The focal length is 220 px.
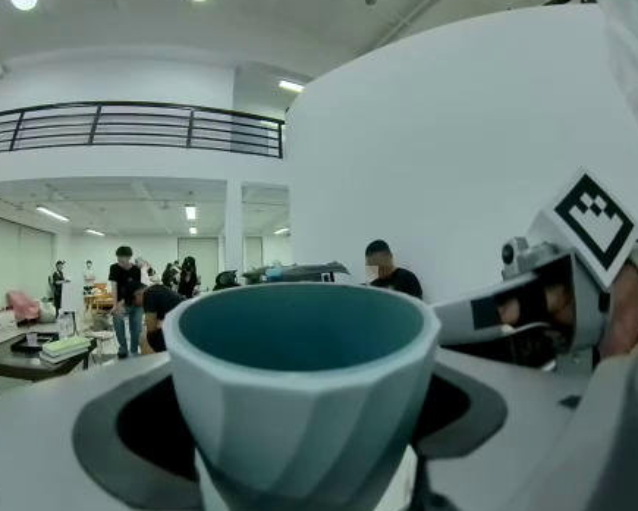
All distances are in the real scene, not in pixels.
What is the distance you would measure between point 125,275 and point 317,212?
2.66 m

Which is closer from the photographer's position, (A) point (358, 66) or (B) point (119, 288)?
(A) point (358, 66)

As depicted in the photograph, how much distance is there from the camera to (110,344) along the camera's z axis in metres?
2.41

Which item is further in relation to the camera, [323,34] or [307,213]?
[323,34]

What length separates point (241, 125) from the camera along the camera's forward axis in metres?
3.12

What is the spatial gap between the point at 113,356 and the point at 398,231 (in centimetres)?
361.5

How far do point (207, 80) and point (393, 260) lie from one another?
4254 mm

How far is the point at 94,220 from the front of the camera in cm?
400.2

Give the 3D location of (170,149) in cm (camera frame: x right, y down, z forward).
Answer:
(-208.8, -150.1, 252.4)

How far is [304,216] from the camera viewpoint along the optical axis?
2.95m

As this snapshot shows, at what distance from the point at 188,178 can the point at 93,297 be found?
5306mm

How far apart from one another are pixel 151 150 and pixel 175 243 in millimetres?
4242

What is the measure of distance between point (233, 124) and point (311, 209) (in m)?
2.01

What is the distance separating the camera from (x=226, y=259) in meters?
2.89

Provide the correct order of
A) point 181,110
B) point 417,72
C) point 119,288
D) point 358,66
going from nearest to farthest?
point 417,72, point 358,66, point 119,288, point 181,110

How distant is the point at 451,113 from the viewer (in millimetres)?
1226

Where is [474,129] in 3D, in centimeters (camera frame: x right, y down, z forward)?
(99.4, -75.9, 112.9)

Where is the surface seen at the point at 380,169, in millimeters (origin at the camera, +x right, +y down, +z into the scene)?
(538, -727, 1796)

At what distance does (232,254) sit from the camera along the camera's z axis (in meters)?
2.94

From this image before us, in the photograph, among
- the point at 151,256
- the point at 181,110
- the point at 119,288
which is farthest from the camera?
the point at 151,256

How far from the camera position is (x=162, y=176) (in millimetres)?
2450

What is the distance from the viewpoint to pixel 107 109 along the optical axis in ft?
6.82

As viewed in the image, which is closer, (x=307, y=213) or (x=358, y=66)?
(x=358, y=66)
